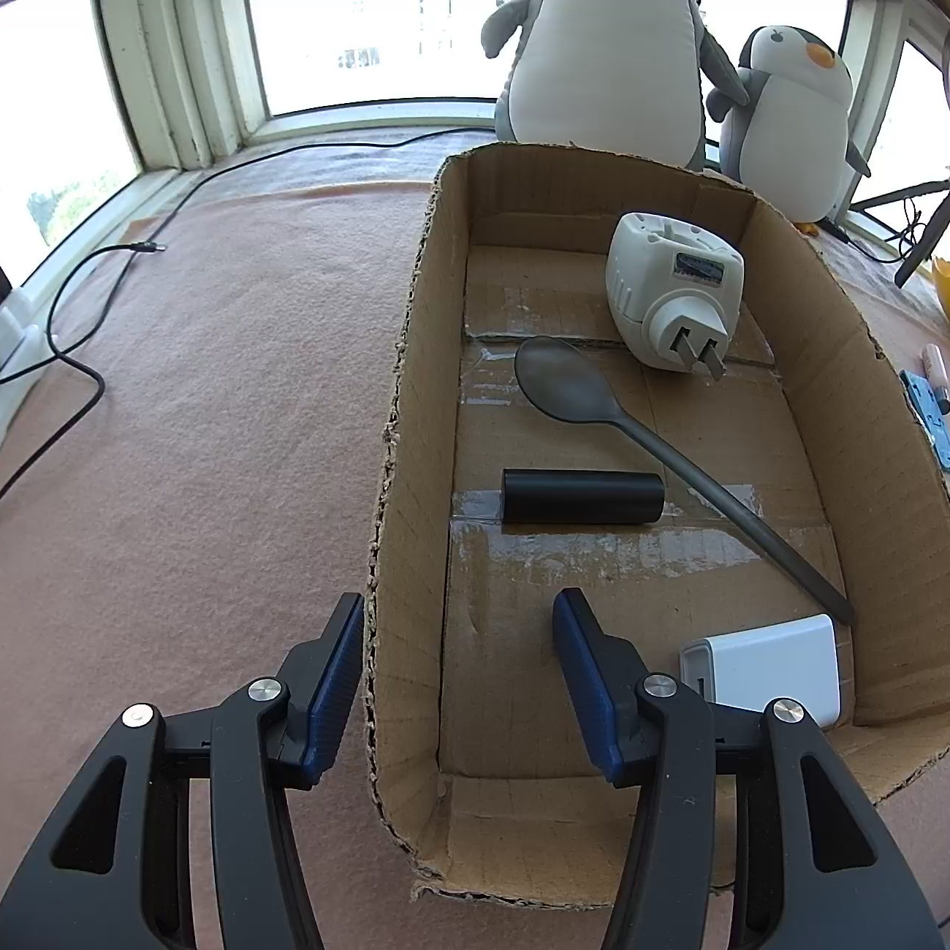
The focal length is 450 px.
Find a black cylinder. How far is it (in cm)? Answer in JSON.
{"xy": [580, 498], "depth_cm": 13.7}
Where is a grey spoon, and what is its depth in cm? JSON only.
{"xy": [616, 416], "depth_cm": 16.2}
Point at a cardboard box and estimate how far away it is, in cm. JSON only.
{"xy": [406, 438], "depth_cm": 9.7}
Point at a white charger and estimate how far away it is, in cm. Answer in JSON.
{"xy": [766, 669], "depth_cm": 9.5}
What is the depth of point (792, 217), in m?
0.279
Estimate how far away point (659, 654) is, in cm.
12.1
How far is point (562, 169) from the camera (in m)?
0.180
